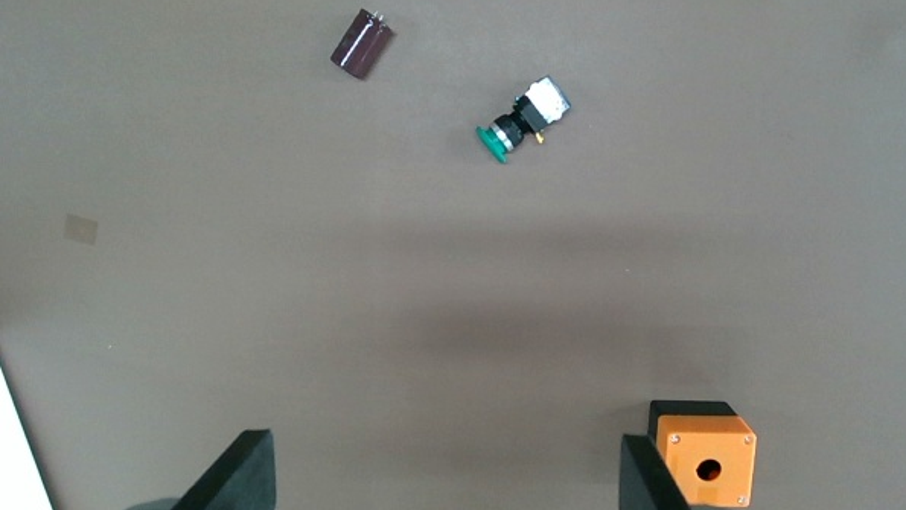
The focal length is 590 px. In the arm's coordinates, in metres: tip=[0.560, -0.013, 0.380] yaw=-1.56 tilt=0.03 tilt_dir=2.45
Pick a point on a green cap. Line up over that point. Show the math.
Green cap: pixel (484, 134)
Where the gripper would land: (484, 238)
Offset right in the picture: about 0.002 m
Offset up in the picture: about 0.094 m
Picture right, in the arm's axes = (cos(yaw), sin(yaw)) = (cos(-1.56), sin(-1.56)) = (0.011, -1.000)
Picture up, in the arm's axes = (-sin(yaw), cos(yaw)) = (1.000, 0.011)
Move = offset right * picture right + offset up * picture up = 0.002 * (0.011, -1.000) + 0.094 * (1.000, 0.011) = (0.094, -0.001) m
Goal = tip + move = (0.560, -0.013) + (0.094, -0.001) = (0.654, -0.014) m
Distance to move = sqrt(0.094^2 + (-0.001)^2) = 0.094 m
Lined up before the move (within 0.02 m)? 0.094 >= 0.02, so no
